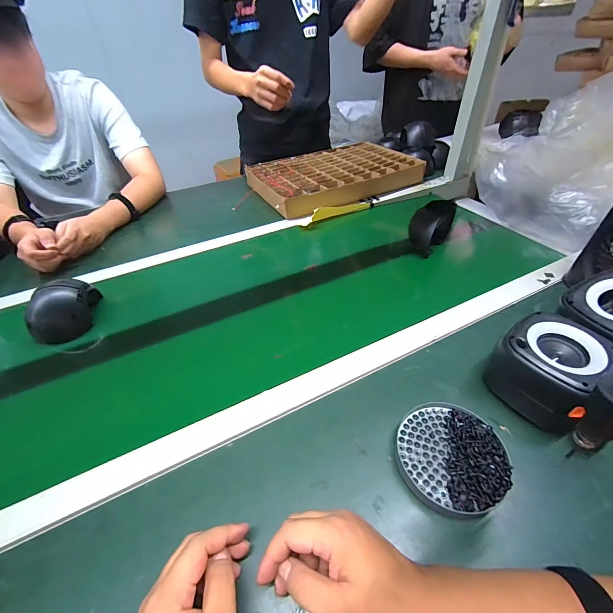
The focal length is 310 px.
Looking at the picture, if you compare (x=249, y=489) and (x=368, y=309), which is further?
(x=368, y=309)

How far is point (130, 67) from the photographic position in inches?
69.94

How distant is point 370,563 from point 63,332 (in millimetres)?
545

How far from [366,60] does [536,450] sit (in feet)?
4.108

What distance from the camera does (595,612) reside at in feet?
0.699

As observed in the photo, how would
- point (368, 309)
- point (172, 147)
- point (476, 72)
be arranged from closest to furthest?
point (476, 72)
point (368, 309)
point (172, 147)

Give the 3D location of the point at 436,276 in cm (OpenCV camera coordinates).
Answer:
(43.6, -10.1, 103.3)

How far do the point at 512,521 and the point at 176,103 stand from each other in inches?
98.57

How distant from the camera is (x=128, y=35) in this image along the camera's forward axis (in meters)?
1.665

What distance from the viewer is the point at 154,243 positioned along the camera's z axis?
889 millimetres

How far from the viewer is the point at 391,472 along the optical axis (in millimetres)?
336

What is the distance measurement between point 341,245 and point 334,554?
3.873 ft

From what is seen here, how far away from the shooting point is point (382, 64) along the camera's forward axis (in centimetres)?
103.9

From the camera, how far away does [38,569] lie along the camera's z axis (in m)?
0.292

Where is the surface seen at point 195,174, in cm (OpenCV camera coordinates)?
(-85.5, -101.5, 236.7)

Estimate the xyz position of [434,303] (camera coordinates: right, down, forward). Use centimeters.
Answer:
(44.3, -1.1, 106.5)

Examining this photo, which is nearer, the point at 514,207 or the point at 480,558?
the point at 480,558

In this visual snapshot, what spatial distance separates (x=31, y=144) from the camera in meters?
0.817

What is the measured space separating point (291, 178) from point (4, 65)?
2.141ft

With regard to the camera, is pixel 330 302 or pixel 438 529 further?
pixel 330 302

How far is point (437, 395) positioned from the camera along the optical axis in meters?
0.404

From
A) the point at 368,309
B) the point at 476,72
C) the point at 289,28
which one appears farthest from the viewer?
the point at 368,309

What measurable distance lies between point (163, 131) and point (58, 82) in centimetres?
147.5
